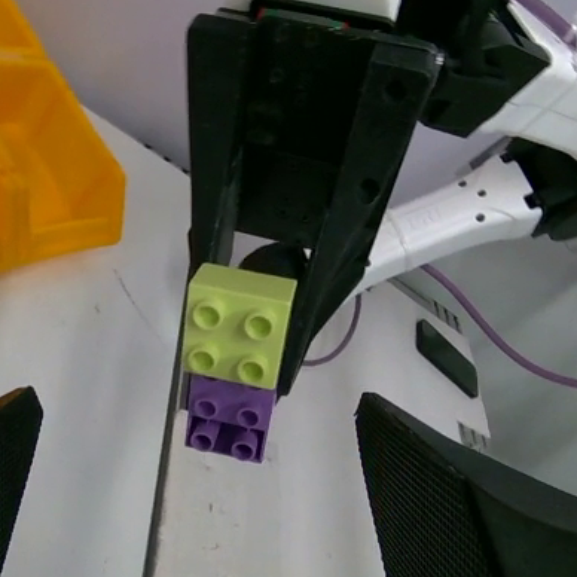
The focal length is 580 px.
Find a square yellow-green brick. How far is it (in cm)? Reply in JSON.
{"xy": [238, 307], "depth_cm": 17.3}
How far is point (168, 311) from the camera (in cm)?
61.5
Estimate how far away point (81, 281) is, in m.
0.558
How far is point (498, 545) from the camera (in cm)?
7.7
